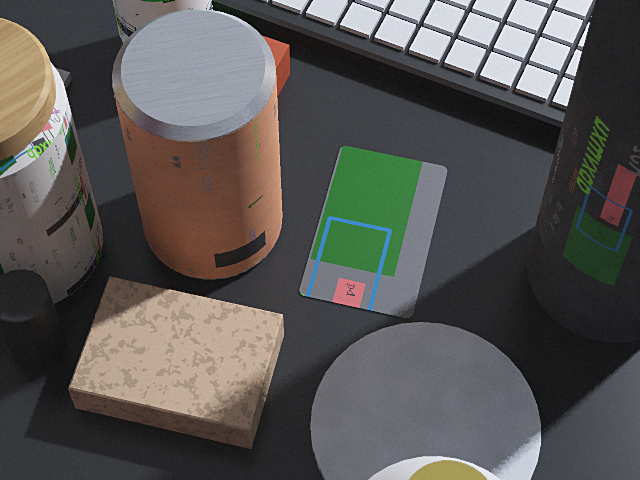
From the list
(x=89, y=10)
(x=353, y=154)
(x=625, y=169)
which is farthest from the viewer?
(x=89, y=10)

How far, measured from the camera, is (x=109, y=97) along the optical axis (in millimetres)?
691

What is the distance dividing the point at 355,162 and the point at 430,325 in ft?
0.317

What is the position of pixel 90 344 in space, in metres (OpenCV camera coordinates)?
(-0.100, 0.046, 0.597)

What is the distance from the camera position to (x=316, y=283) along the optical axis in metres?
0.636

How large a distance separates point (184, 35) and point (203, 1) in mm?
96

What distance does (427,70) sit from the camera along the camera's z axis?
0.682 metres

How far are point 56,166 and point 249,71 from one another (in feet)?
0.285

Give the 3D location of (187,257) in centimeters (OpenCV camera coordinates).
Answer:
(-6.0, 0.8, 61.8)

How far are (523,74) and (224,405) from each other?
9.00 inches

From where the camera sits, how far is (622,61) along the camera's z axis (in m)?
0.470

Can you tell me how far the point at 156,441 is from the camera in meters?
0.598

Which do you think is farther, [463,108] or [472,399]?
[463,108]

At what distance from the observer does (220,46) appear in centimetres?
55.3

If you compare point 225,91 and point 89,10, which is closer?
point 225,91

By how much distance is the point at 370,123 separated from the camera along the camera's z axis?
68.3 centimetres

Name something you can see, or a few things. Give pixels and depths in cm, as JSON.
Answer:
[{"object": "card", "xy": [374, 232], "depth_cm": 65.0}, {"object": "can", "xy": [202, 140], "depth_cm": 53.6}]

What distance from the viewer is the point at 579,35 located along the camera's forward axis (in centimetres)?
69.3
